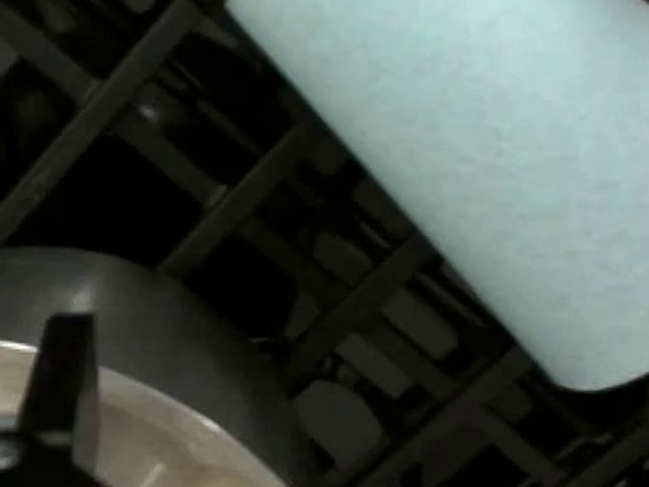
Guess how far the spot at x=610, y=239 is from the lens. I need it in inches. Tell me briefly.
Depth: 9.3 in.

Where along the depth axis is the spot at x=539, y=291, counting from the camera in inches? Tell me briefly.
9.7 in, roughly.

Please report the distance between the lens and the spot at x=615, y=153. I need it in inches. Tell me briefly.
Looks like 9.1 in.

I'd like the distance from the camera to the spot at x=414, y=436. I need it in inches. Tell me briefly.
Roughly 14.0 in.

